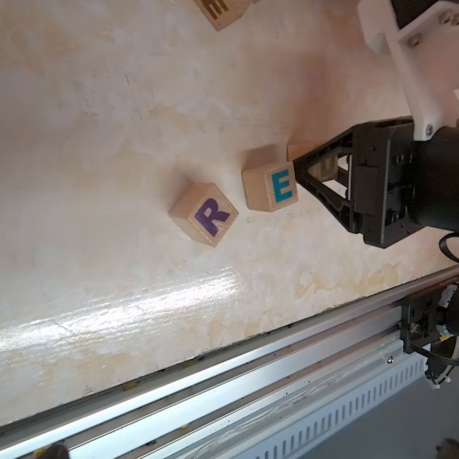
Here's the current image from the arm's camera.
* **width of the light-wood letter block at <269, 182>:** 3.8 cm
